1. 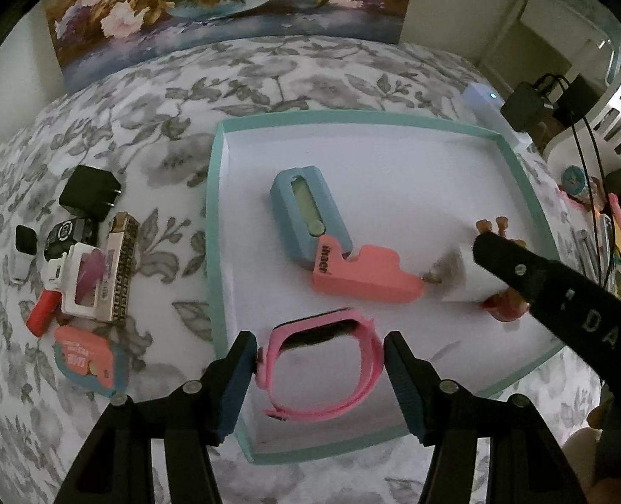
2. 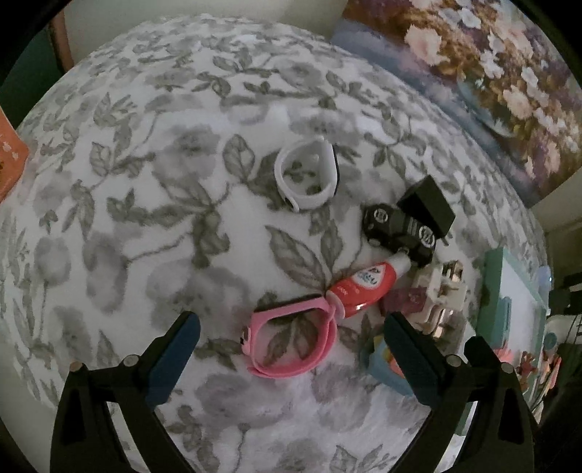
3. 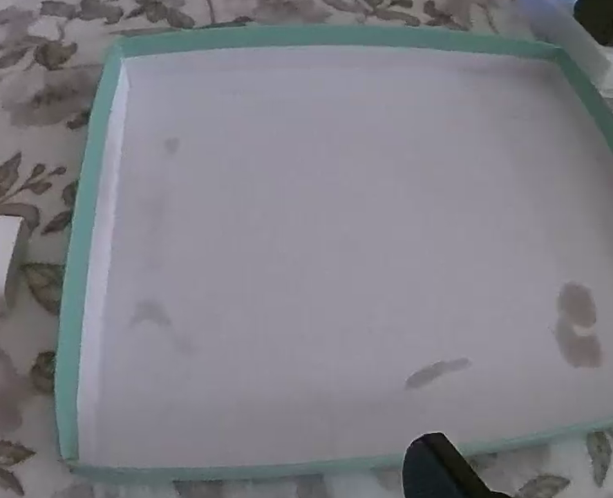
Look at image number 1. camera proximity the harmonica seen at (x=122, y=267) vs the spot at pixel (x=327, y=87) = the harmonica seen at (x=122, y=267)
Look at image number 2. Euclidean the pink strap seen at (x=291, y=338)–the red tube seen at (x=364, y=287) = 2.3 in
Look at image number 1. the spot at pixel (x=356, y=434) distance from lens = 5.2 in
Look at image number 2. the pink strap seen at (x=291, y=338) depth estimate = 5.6 in
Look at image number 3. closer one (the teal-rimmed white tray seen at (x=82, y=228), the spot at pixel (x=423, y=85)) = the teal-rimmed white tray seen at (x=82, y=228)
